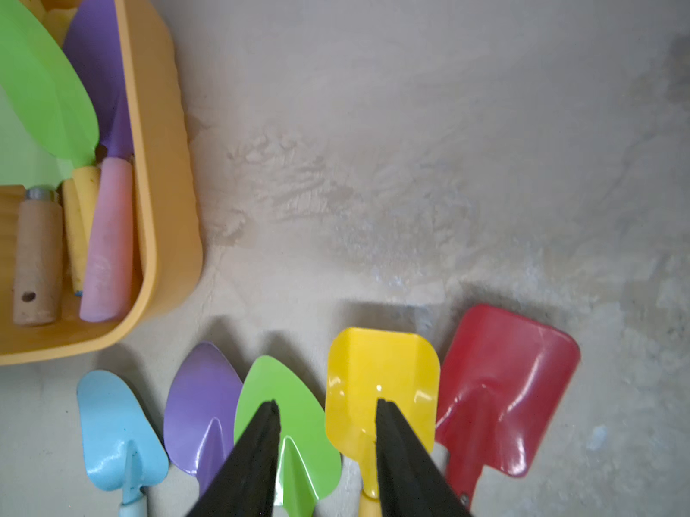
> Is it untrue that the purple blade seen at <93, 42> is not right of the purple shovel seen at <202, 399>?
no
> Would the NumPy slice img[:, img.shape[1] // 2:] include the purple blade seen at <93, 42>?
no
> To back away from the purple shovel seen at <202, 399>, should the gripper move toward the right or left side of the image?
right
